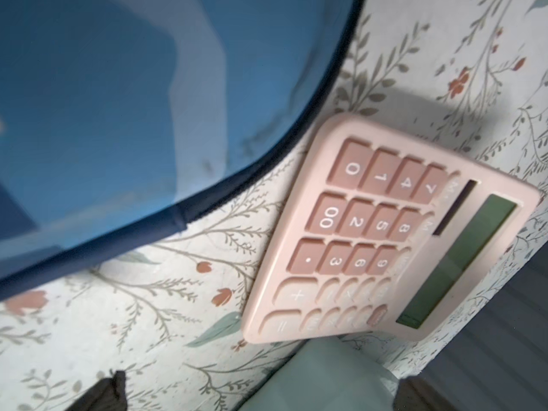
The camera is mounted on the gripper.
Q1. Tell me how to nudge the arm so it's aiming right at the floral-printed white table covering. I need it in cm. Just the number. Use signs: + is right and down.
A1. (+14.1, -9.1)

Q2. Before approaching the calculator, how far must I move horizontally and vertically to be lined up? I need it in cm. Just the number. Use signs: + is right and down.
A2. (+7.0, -2.8)

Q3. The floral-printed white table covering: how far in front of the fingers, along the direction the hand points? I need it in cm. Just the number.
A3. 11.5

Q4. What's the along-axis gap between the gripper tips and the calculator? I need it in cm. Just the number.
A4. 6.3

